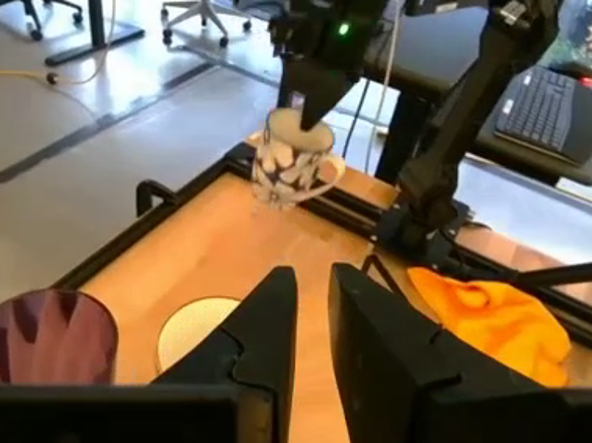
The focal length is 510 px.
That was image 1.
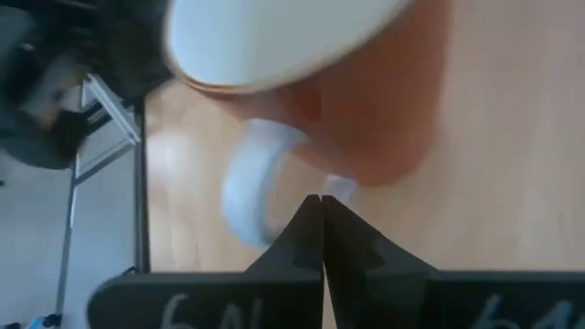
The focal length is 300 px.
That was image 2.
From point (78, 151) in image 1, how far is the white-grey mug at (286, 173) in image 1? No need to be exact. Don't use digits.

one hundred ninety-nine centimetres

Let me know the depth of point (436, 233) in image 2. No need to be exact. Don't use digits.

twenty-eight centimetres

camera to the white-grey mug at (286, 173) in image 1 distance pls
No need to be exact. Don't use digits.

sixty centimetres

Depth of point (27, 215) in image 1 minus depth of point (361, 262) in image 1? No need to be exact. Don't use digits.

one hundred eight centimetres

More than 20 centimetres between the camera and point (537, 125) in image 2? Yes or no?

yes

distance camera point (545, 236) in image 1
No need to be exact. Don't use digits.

two hundred thirty-eight centimetres

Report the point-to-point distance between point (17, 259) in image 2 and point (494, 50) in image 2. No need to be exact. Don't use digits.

three hundred twenty-nine centimetres

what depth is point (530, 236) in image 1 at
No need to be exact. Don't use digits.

two hundred thirty-six centimetres

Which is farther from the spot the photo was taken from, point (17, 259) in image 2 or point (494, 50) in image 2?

point (17, 259) in image 2

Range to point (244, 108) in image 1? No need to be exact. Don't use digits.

two hundred eighty-five centimetres

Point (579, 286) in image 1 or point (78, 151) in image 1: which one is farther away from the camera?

point (78, 151) in image 1

